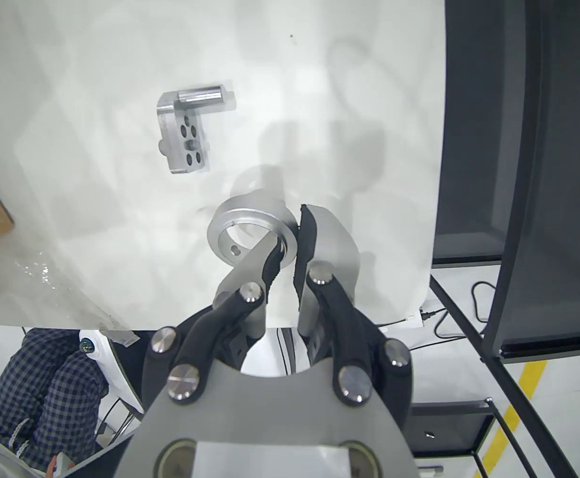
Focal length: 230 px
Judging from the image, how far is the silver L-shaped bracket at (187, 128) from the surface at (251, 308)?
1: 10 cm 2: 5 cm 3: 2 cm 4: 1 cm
1
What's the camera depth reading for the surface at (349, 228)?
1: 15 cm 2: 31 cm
1
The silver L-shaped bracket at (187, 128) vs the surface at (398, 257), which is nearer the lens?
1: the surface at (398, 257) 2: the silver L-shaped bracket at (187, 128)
2
